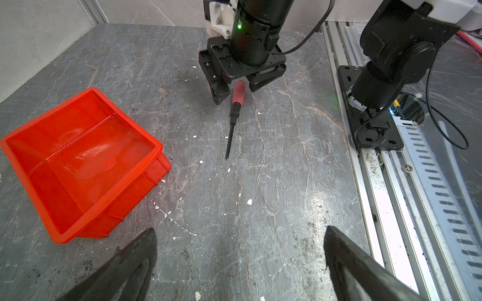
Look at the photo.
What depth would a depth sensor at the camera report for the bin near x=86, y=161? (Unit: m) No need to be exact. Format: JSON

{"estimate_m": 0.28}

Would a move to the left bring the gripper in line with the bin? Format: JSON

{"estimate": true}

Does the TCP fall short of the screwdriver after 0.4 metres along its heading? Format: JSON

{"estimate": false}

